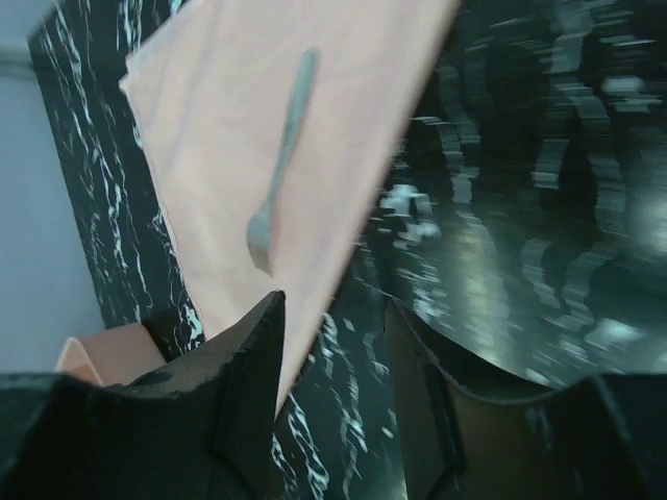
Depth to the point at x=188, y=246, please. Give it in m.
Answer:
0.441
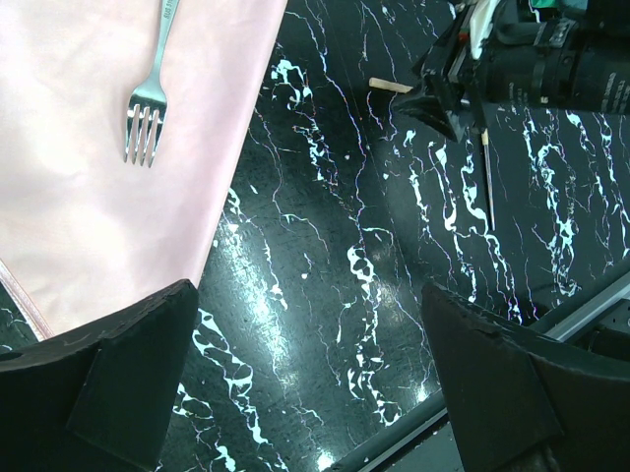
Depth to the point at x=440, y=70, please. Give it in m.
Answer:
0.272
